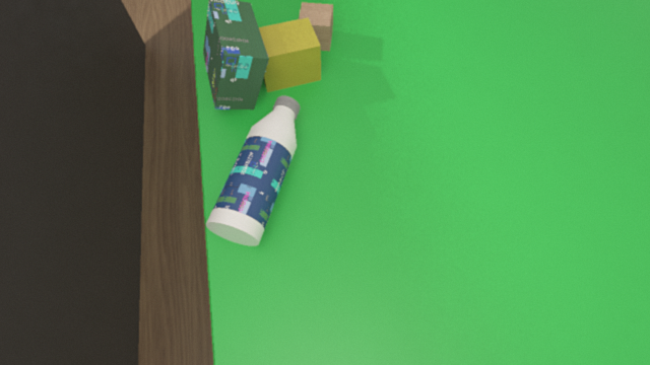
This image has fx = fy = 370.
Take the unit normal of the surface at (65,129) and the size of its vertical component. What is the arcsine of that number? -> 0 deg.
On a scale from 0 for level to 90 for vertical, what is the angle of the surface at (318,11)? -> 0 deg.
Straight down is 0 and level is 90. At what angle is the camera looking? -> 28 deg.
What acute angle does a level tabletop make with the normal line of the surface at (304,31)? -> 90 deg.
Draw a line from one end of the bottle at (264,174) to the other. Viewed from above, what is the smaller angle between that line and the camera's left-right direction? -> 74 deg.
